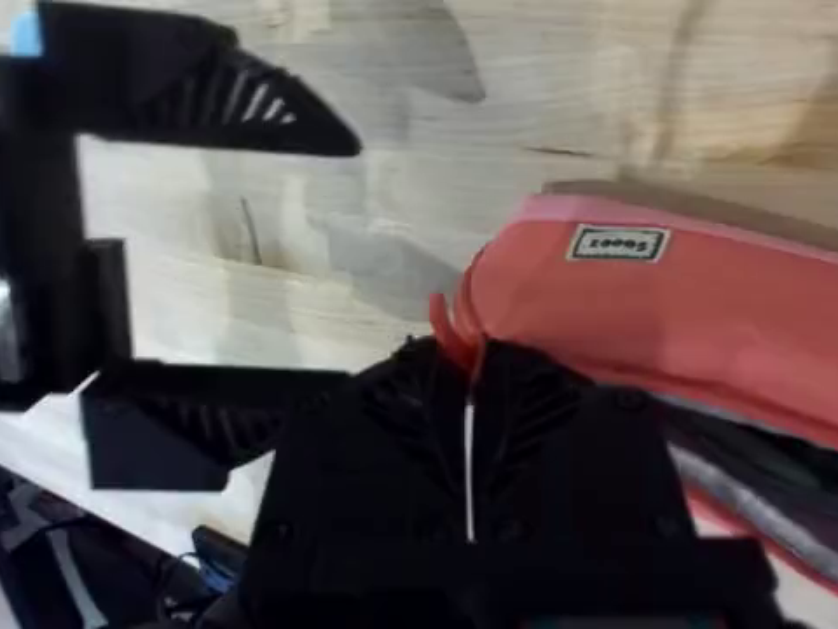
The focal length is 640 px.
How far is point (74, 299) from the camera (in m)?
0.23
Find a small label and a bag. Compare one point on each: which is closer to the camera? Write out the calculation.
Small label: pixel (603, 241), depth ~ 24.8 cm
Bag: pixel (831, 348), depth ~ 20.6 cm
Comparison: 20.6 < 24.8
Closer: bag
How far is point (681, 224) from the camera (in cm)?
24.7
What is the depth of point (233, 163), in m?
0.40
